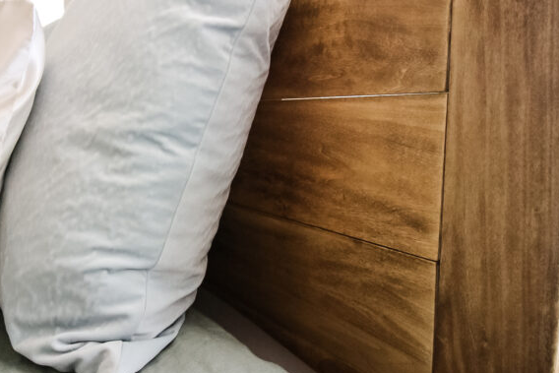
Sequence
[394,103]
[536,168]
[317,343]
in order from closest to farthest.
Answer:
[536,168]
[394,103]
[317,343]

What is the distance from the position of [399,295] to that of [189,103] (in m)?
0.27

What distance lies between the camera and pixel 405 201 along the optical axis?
18.1 inches

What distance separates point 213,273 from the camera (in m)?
0.74

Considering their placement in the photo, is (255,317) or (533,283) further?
(255,317)

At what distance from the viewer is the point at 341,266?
1.70 ft

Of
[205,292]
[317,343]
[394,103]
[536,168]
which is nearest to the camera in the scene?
[536,168]

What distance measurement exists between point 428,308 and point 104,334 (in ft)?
0.99

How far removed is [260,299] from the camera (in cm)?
63

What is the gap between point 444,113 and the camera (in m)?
0.43

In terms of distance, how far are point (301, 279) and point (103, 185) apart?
0.87 feet

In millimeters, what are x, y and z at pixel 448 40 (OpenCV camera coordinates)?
(141, -125, 426)

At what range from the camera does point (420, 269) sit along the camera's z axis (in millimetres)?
456

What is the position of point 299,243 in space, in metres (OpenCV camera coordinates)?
(0.02, 0.07, 0.56)

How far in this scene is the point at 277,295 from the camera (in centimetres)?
60

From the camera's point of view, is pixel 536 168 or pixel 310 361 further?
pixel 310 361

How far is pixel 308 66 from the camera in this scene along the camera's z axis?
541 millimetres

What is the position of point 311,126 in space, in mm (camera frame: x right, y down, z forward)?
(33, -68, 540)

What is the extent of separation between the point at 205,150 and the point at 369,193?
168 millimetres

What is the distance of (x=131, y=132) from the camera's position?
1.36ft

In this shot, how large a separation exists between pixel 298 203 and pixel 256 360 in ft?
0.60

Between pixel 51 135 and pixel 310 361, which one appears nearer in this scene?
pixel 51 135

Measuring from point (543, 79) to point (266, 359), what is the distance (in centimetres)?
37
